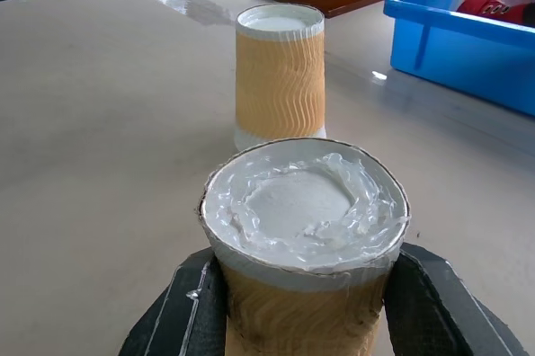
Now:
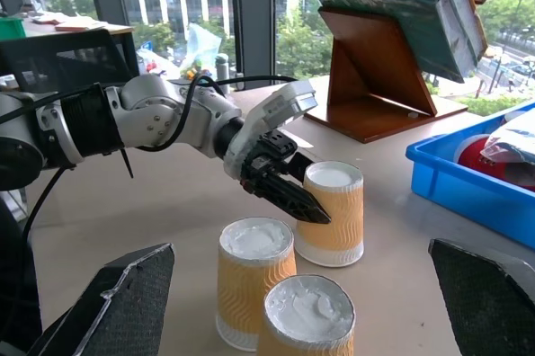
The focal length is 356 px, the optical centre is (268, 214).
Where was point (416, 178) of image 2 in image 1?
[398, 46]
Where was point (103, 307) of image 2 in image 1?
on the gripper
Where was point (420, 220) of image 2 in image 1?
[404, 101]
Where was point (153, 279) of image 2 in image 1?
on the gripper
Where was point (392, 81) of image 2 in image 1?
out of view
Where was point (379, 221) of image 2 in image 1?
[350, 105]
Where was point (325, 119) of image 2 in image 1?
out of view
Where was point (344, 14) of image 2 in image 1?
out of view
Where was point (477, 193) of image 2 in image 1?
[484, 53]
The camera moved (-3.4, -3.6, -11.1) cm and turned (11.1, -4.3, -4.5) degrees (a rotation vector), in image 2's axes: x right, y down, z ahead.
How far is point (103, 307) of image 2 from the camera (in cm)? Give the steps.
In image 1: it moves with the camera, so can't triangulate
Estimated depth ≈ 6.5 cm
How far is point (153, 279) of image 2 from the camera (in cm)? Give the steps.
In image 1: it moves with the camera, so can't triangulate
Estimated depth ≈ 8.5 cm
